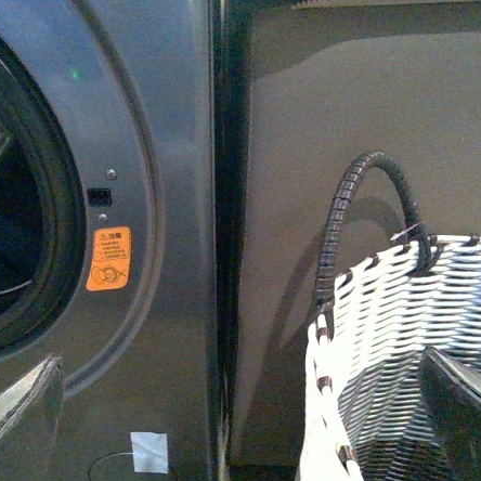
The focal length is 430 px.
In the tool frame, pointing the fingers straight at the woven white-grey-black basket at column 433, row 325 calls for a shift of 7.8 inches right and 6.5 inches down.
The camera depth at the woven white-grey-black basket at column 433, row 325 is 14.7 inches.
